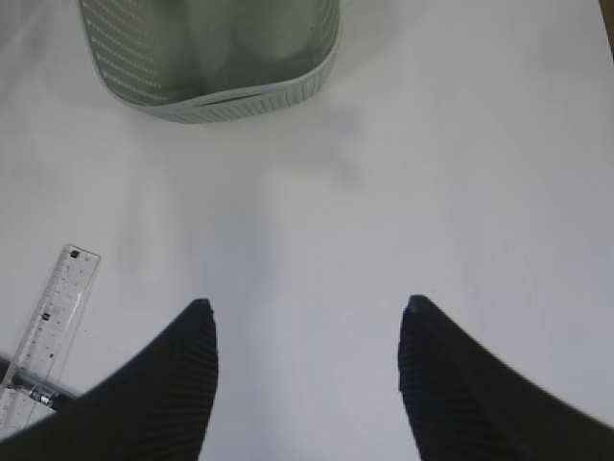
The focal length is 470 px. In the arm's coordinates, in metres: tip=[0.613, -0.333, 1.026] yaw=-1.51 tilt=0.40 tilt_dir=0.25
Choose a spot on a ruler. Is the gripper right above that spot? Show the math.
Ruler: pixel (45, 343)
Going straight down, the gripper lands at: (323, 234)
Gap right in the picture ≈ -0.212 m
Gap up in the picture ≈ -0.082 m
Picture right, in the arm's axes = (cos(yaw), sin(yaw)) = (cos(-1.51), sin(-1.51)) = (0.061, -0.998)
Picture up, in the arm's axes = (-sin(yaw), cos(yaw)) = (0.998, 0.061)
Move = gap right · picture right + gap up · picture up = -0.212 · (0.061, -0.998) + (-0.082) · (0.998, 0.061) = (-0.095, 0.207) m
Goal = tip + move = (0.613, -0.333) + (-0.095, 0.207) = (0.518, -0.126) m
Length of the move = √((-0.095)² + 0.207²) = 0.228 m
Lined up (within 0.02 m)? 0.228 ≥ 0.02, so no
